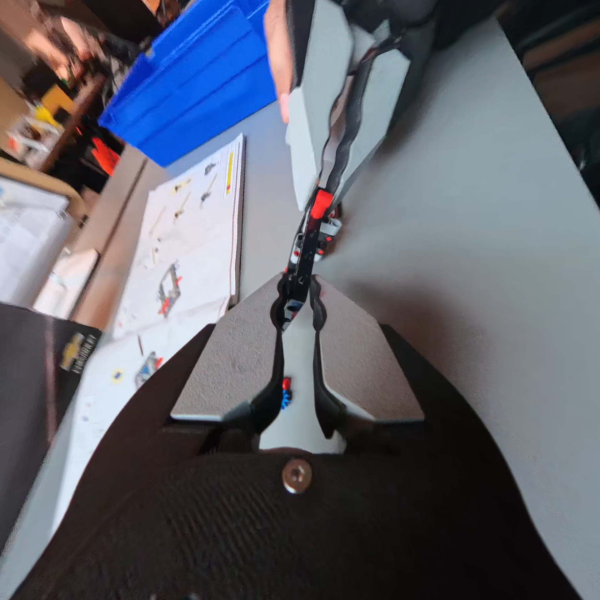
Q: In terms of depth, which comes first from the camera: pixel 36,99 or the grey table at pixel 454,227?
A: The grey table at pixel 454,227 is nearer the lens.
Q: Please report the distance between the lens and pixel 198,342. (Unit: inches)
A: It's roughly 3.4 in from the lens.
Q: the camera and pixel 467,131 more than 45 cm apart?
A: No
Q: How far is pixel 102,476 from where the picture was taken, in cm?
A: Looks like 5.3 cm.
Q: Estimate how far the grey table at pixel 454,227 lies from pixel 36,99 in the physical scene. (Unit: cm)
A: Somewhere around 467.3 cm.
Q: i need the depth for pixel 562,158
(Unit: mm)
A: I'd say 149 mm.
